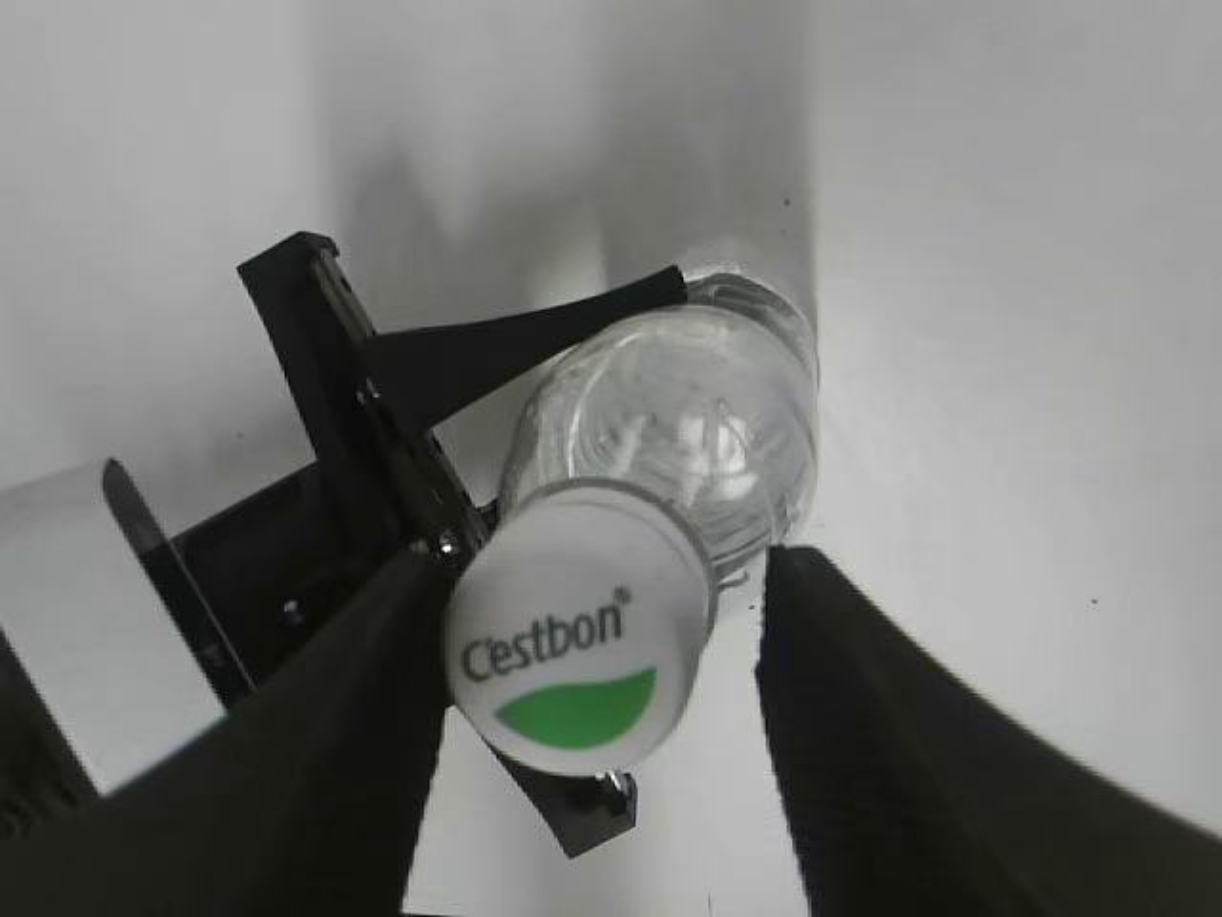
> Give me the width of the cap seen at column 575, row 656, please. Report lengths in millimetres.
32
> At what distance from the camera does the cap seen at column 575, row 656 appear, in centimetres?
11.7
